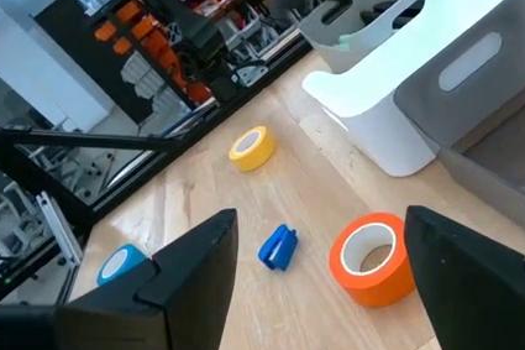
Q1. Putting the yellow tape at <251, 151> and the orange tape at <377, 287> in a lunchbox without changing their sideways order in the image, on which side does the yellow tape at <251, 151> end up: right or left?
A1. left

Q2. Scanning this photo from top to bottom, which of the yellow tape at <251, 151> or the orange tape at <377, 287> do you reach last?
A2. the orange tape

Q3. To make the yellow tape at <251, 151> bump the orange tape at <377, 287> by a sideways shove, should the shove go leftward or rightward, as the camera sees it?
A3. rightward

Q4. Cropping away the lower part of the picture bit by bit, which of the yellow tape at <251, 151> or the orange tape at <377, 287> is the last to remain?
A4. the yellow tape

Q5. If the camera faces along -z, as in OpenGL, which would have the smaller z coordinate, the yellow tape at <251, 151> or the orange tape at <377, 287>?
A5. the yellow tape

